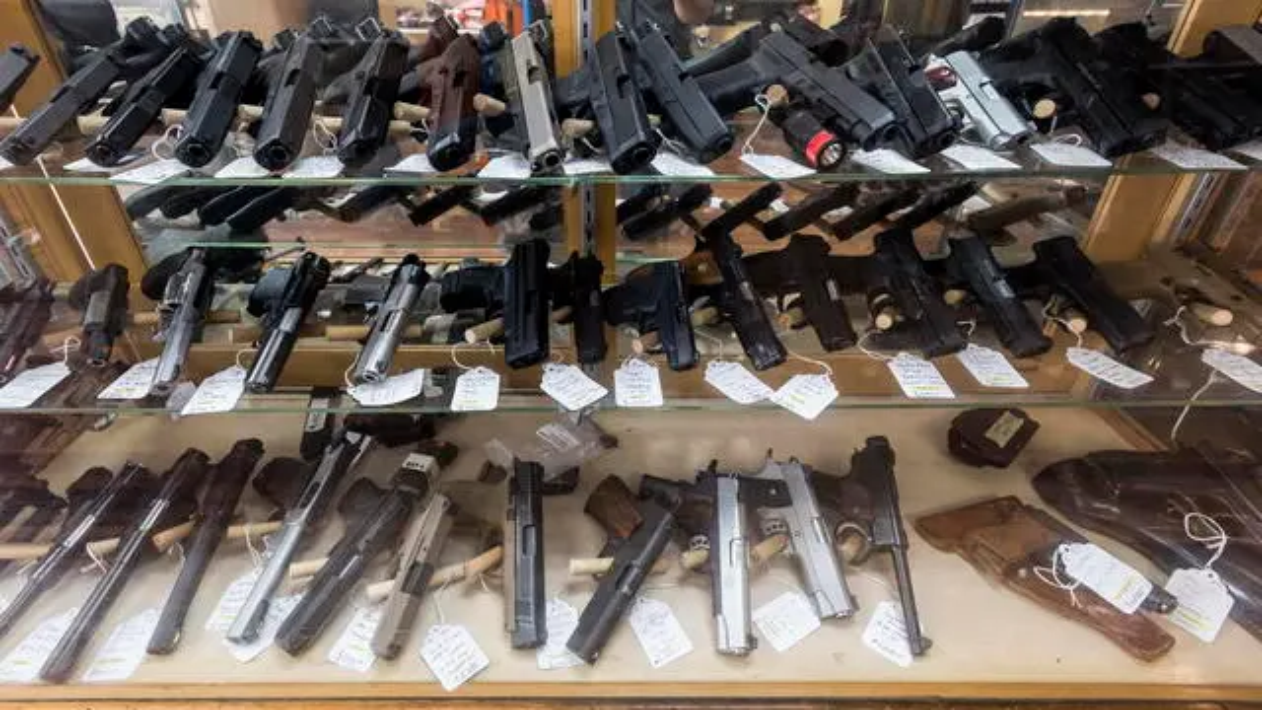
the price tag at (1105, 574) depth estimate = 57.1 cm
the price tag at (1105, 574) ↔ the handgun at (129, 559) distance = 68.9 cm
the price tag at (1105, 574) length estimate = 6.8 cm
